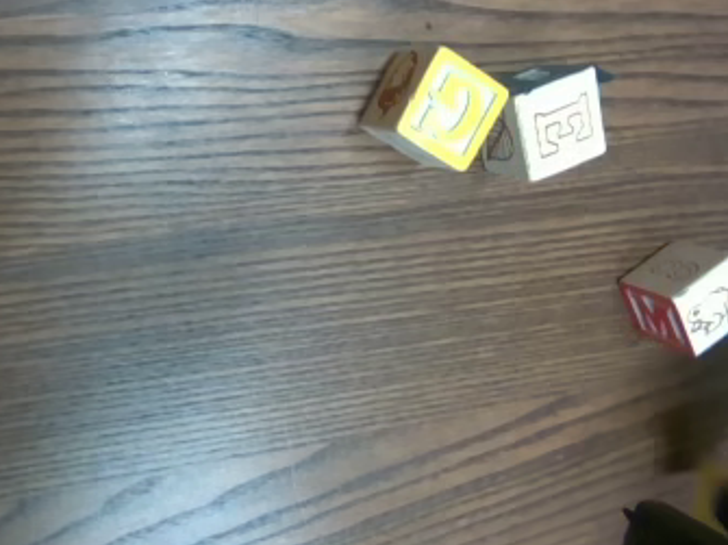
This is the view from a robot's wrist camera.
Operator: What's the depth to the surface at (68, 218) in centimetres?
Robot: 22.1 centimeters
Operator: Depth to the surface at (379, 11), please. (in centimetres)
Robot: 24.6 centimeters
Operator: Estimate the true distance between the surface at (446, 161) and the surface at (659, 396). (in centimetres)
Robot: 17.6 centimeters
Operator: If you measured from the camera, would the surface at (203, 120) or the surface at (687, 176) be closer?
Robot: the surface at (203, 120)
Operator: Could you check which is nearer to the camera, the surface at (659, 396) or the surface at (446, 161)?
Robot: the surface at (446, 161)
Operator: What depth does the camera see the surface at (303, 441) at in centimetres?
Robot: 27.7 centimeters
